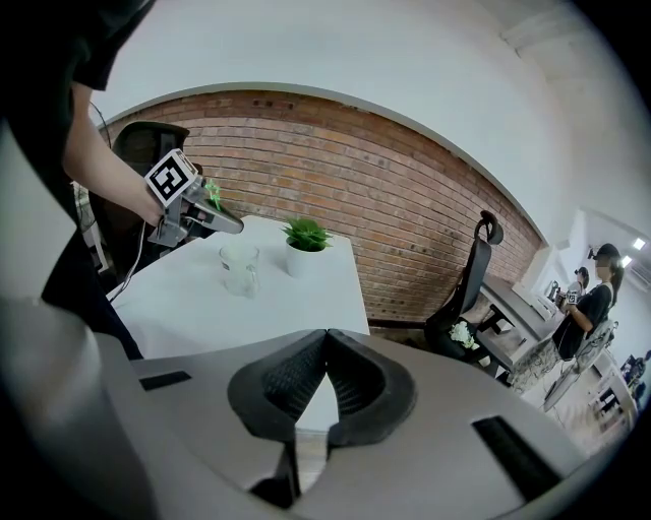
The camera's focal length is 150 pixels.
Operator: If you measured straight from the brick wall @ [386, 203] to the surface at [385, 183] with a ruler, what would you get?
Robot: 116 mm
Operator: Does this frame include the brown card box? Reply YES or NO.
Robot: NO
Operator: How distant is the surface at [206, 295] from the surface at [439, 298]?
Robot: 1609 mm
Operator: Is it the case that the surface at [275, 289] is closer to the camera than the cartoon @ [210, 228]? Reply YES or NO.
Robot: I can't spot any cartoon.
